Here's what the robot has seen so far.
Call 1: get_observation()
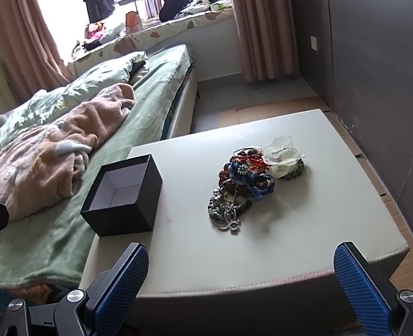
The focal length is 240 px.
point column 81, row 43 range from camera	204.7 cm
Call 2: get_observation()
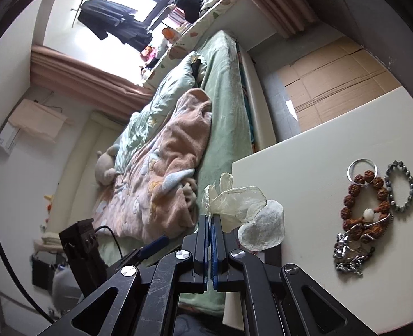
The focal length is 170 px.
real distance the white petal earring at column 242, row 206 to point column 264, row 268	7.0 cm
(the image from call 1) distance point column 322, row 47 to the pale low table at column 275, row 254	130.4 cm
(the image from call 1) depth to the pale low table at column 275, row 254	25.6 cm
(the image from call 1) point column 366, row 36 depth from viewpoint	66.2 cm
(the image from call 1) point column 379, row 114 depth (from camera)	72.3 cm
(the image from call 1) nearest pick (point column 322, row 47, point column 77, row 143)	point column 77, row 143
